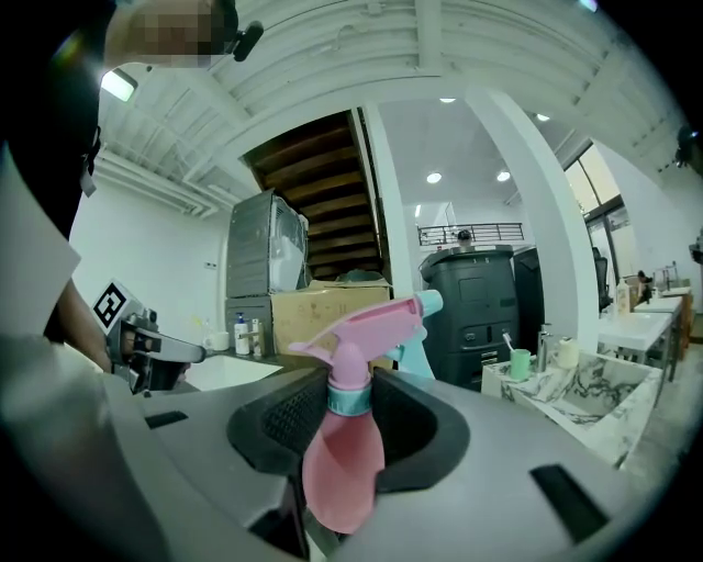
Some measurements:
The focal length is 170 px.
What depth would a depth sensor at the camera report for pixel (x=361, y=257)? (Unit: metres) 2.56 meters
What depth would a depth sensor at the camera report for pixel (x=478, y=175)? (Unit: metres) 2.45 meters
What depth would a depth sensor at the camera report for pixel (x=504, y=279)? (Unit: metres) 0.76 meters
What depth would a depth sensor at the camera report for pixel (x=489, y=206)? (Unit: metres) 2.88 meters
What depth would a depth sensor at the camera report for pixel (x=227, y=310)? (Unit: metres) 1.15 meters
